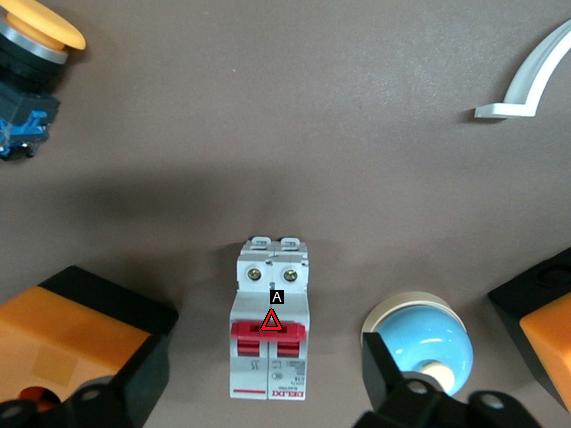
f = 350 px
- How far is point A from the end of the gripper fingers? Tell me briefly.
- 19 millimeters in a straight line.
